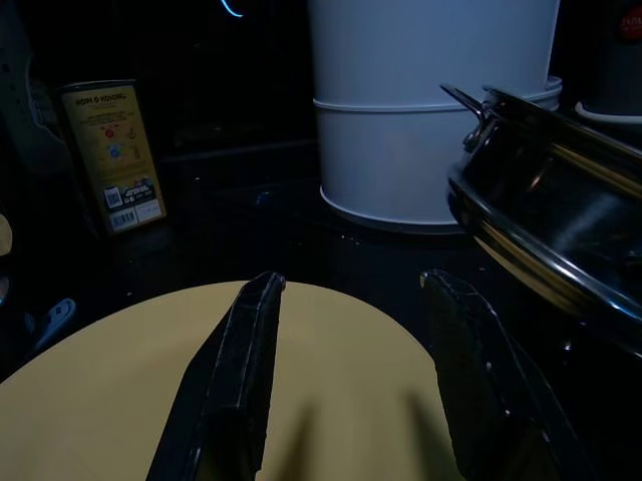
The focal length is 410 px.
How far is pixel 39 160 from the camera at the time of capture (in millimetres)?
291

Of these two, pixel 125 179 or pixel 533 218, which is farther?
pixel 125 179

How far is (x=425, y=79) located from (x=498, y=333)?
0.259 metres

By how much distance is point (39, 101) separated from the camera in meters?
0.296

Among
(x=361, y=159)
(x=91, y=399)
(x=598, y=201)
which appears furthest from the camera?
(x=361, y=159)

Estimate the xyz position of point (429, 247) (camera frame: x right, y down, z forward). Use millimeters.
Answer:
(86, 9, 334)

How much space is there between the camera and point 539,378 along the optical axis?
69 mm

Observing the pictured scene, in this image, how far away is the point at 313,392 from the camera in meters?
0.190

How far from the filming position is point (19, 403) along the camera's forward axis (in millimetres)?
186

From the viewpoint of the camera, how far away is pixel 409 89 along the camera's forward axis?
0.302 meters

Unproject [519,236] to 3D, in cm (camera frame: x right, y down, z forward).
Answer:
(6.7, 0.1, 14.0)

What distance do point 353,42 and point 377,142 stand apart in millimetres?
77

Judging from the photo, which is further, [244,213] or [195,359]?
[244,213]

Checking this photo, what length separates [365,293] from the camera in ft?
0.913

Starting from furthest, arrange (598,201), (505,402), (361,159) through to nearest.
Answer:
(361,159), (598,201), (505,402)

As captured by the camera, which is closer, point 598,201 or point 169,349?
point 598,201

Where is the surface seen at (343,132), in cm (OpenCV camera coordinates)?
(1.7, -8.8, 35.0)

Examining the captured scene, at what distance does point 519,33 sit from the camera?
11.15 inches

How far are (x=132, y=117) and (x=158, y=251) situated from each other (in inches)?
5.09

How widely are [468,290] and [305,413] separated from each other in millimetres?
120

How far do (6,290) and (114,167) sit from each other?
160 millimetres

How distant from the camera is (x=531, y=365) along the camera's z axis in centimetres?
7.1
